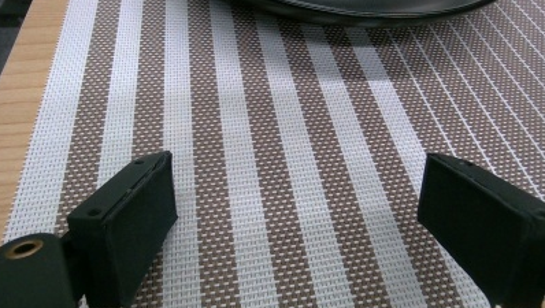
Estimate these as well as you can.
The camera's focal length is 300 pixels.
the surface at (199,77) depth: 0.131 m
estimated depth of the surface at (25,214): 0.097 m
the surface at (429,67) camera distance: 0.144 m
